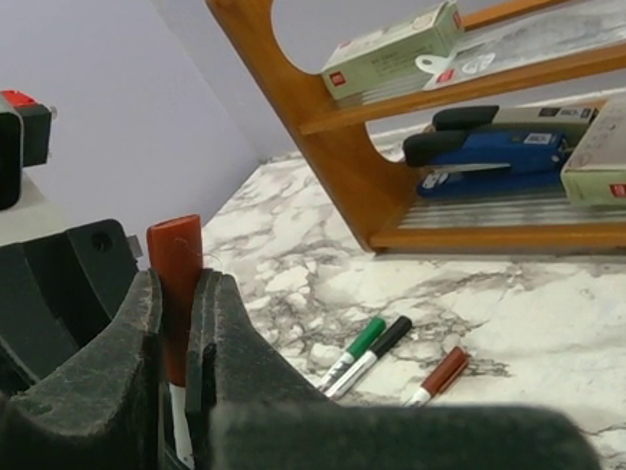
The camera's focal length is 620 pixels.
How far is point <91, 348> to point <478, 105>? (in centimeters) No need to be exact. Just the number.
=> 64
How far is point <282, 155> to point <378, 299>? (in centimeters) No need to be exact. Just the number.
=> 49
How far is point <540, 9> to point <203, 377>? (in centimeters) No need to be exact. Just the number.
=> 50
Depth estimate for point <478, 105>, please. (in centimeters) No need to be exact. Just the number.
=> 68
